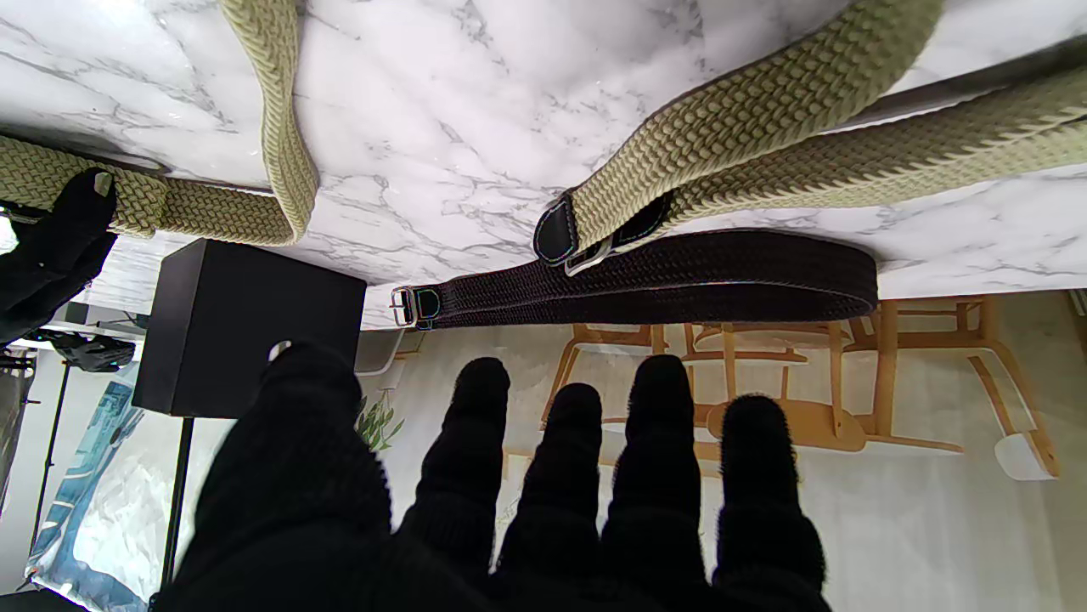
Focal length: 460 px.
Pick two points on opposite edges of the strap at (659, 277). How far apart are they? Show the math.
Actual span ~ 34.1 cm
Endpoints: (444, 282), (875, 273)
Span in pixels = sqrt((875 - 444)**2 + (282 - 273)**2) = 431 px
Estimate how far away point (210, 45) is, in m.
0.166
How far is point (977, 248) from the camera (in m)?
0.278
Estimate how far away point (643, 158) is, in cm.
18.5
